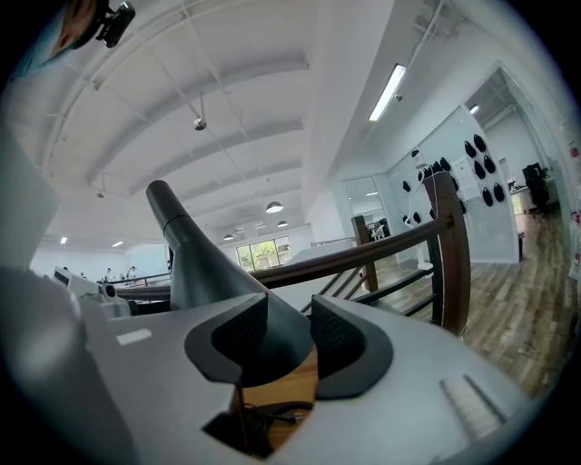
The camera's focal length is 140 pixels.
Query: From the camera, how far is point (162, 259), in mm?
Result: It's 5316mm away.
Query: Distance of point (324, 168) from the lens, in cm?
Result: Depth: 266.1cm.
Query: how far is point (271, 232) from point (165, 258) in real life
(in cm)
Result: Somewhere around 562.4cm.
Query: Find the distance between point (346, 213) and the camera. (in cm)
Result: Depth: 324.0cm.
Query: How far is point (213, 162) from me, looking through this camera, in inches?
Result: The camera is 137.4in from point (213, 162).
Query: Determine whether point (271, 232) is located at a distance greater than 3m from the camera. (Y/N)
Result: Y
